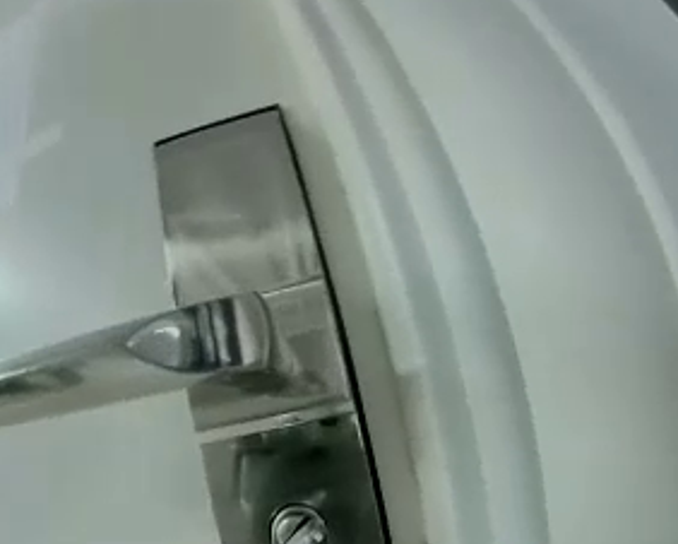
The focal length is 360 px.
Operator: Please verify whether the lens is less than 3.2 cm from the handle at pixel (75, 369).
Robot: no
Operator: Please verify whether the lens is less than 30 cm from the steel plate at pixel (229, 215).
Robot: yes
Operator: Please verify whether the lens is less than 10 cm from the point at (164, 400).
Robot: no
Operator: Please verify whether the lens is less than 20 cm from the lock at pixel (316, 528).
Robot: yes
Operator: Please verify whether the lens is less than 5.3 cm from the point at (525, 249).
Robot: no
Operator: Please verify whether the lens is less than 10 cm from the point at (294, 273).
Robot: no
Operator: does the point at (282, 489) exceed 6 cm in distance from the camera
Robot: yes
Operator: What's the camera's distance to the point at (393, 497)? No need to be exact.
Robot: 12 cm
